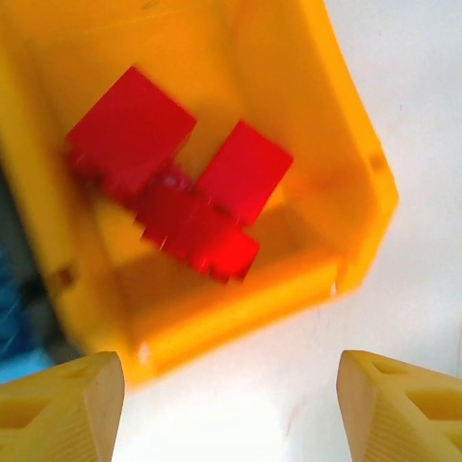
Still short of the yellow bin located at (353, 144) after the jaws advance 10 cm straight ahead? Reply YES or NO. NO
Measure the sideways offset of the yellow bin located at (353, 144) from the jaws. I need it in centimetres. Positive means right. 4.5
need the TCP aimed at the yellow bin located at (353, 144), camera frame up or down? up
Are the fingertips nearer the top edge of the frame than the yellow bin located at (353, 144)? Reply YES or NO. NO
